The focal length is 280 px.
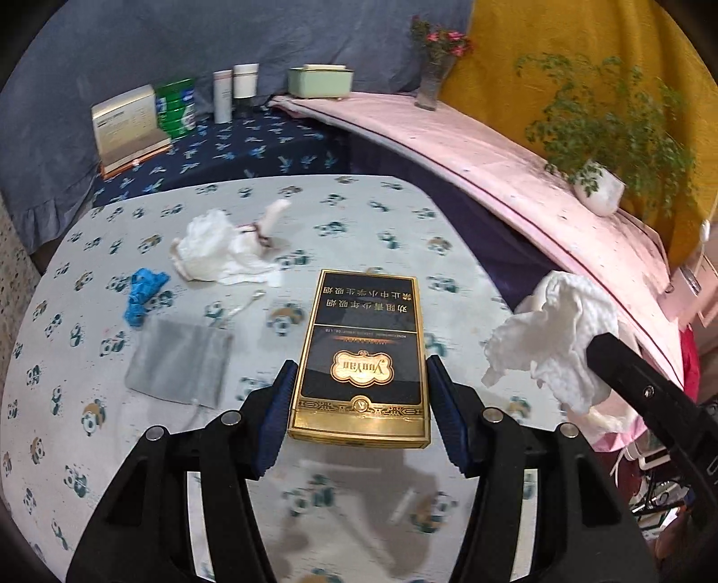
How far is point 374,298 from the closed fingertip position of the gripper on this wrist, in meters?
0.033

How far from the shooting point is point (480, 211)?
0.570m

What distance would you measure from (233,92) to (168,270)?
2.585 feet

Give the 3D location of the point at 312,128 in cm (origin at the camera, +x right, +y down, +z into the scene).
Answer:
(-14.2, -48.5, 71.0)

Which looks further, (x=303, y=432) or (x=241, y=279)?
(x=241, y=279)

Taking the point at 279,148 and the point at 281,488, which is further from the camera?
the point at 279,148

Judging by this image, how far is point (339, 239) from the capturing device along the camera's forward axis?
0.325 metres

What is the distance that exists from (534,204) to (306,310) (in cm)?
44.3

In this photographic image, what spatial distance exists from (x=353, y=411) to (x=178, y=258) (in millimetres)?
250

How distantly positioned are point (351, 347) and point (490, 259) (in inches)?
25.13

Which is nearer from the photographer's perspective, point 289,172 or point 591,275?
point 591,275

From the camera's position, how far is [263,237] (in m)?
0.265

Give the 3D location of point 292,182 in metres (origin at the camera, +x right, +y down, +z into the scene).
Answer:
(-0.108, -0.174, 0.408)

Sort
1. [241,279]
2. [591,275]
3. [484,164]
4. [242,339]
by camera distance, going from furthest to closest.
[484,164], [591,275], [241,279], [242,339]

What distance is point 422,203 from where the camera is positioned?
0.422 metres

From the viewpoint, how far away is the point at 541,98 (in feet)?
2.182

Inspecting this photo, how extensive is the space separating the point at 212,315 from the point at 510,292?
0.677 metres

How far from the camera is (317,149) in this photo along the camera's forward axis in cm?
69.5

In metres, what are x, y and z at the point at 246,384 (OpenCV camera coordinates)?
(-0.090, 0.074, 0.196)

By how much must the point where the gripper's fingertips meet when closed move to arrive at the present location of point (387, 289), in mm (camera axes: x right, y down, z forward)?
(14, -36, 11)

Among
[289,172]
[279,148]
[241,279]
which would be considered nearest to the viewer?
[241,279]

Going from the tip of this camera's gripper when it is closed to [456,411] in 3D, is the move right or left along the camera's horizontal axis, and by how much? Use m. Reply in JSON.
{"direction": "right", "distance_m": 0.031}

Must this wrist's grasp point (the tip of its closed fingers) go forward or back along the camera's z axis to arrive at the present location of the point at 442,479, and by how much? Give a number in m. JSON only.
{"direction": "forward", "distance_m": 0.035}

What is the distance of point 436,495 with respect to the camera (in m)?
0.156

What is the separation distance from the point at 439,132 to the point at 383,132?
0.738ft

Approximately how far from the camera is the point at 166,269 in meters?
0.258

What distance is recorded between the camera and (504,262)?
613 millimetres
